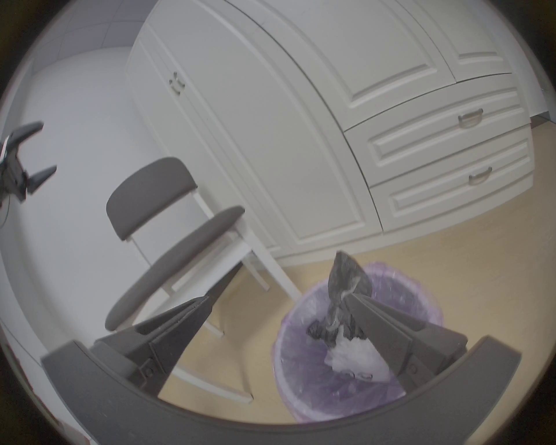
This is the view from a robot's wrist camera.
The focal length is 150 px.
Prompt: Depth reading at the surface at <391, 218> in cm? Round it.
Response: 44

Prompt: What's the straight distance from the surface at <391, 218> over to the surface at <345, 207> in cm? Round it.
Response: 17

Prompt: Find out if the surface at <320, 210> is farther than 22 cm from the camera
Response: Yep.

Prompt: When you look at this picture and think about how far things are from the camera, which would you say is nearer, the surface at <141, 239> or the surface at <345, 207>?
Response: surface at <345, 207>

Prompt: Tell me the distance between the camera and the surface at <249, 303>. Give it in cm. Round it.
Response: 71

